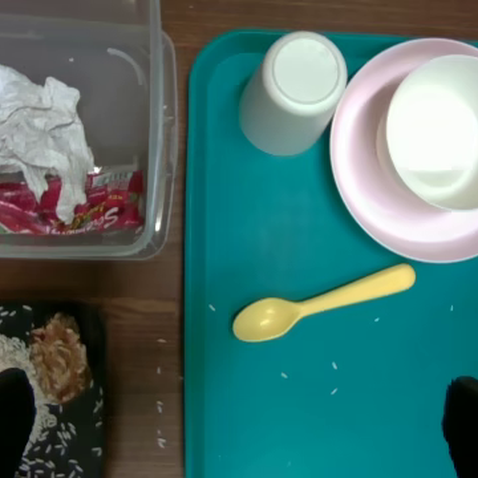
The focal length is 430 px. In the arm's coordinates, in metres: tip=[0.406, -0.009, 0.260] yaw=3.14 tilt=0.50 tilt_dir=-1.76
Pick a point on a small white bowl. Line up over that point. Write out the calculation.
Small white bowl: at (458, 133)
Going straight down, the gripper lands at: (206, 291)
Offset right in the image ≈ 0.219 m
Offset up in the image ≈ 0.138 m
Image right, in the arm's axes = (cos(yaw), sin(yaw)) = (cos(3.14), sin(3.14)) = (-1.000, 0.002)
Image up, in the arm's axes = (-sin(yaw), cos(yaw)) = (-0.002, -1.000)
Move = offset right · image right + offset up · image up = 0.219 · (-1.000, 0.002) + 0.138 · (-0.002, -1.000) = (-0.219, -0.138) m
New position = tip + move = (0.406, -0.009) + (-0.219, -0.138) = (0.187, -0.147) m
Distance to move = √((-0.219)² + (-0.138)²) = 0.259 m
Lined up before moving (within 0.02 m)? 0.259 ≥ 0.02, so no
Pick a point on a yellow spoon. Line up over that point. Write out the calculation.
Yellow spoon: at (267, 319)
Going straight down, the gripper lands at: (206, 291)
Offset right in the image ≈ 0.049 m
Offset up in the image ≈ -0.022 m
Image right, in the arm's axes = (cos(yaw), sin(yaw)) = (cos(3.14), sin(3.14)) = (-1.000, 0.002)
Image up, in the arm's axes = (-sin(yaw), cos(yaw)) = (-0.002, -1.000)
Move = offset right · image right + offset up · image up = 0.049 · (-1.000, 0.002) + (-0.022) · (-0.002, -1.000) = (-0.049, 0.022) m
New position = tip + move = (0.406, -0.009) + (-0.049, 0.022) = (0.357, 0.013) m
Distance to move = √((-0.049)² + 0.022²) = 0.054 m
Lined up before moving (within 0.02 m)? 0.054 ≥ 0.02, so no
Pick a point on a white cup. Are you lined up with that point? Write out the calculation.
White cup: at (296, 85)
Going straight down, the gripper lands at: (206, 291)
Offset right in the image ≈ 0.054 m
Offset up in the image ≈ 0.140 m
Image right, in the arm's axes = (cos(yaw), sin(yaw)) = (cos(3.14), sin(3.14)) = (-1.000, 0.002)
Image up, in the arm's axes = (-sin(yaw), cos(yaw)) = (-0.002, -1.000)
Move = offset right · image right + offset up · image up = 0.054 · (-1.000, 0.002) + 0.140 · (-0.002, -1.000) = (-0.054, -0.140) m
New position = tip + move = (0.406, -0.009) + (-0.054, -0.140) = (0.352, -0.149) m
Distance to move = √((-0.054)² + (-0.140)²) = 0.150 m
Lined up (within 0.02 m)? 0.150 ≥ 0.02, so no
